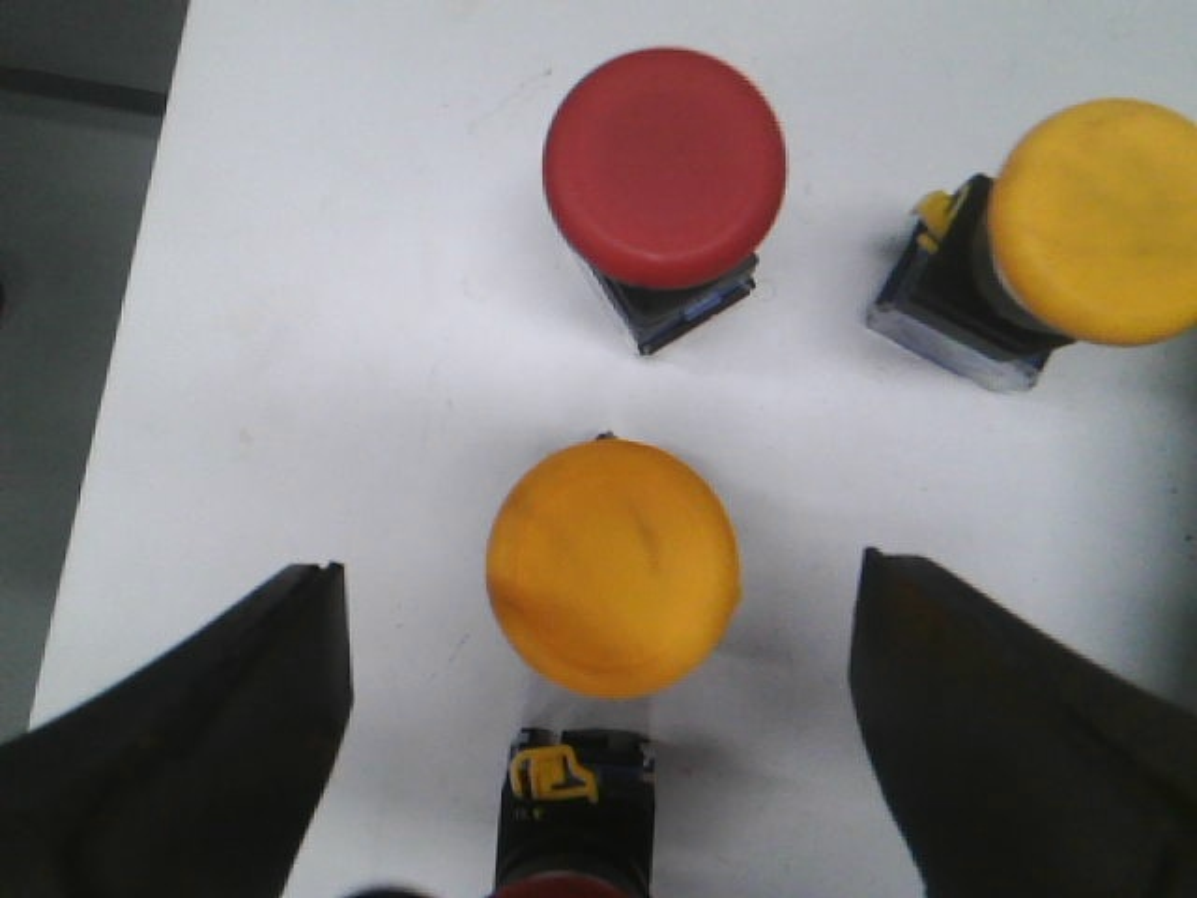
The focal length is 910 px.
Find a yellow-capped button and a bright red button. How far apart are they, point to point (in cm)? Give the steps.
Yellow-capped button: at (1095, 195), depth ≈ 13.9 cm
Bright red button: at (663, 148), depth ≈ 14.3 cm
Difference across the image ≈ 6.5 cm
Depth difference = 14.3 − 13.9 = 0.4 cm
Straight-line distance = √(difference across the image² + depth difference²) = √(6.5² + 0.4²) = 6.5 cm
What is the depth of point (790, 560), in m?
0.210
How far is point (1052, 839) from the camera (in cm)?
7.4
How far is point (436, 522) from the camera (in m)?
0.214
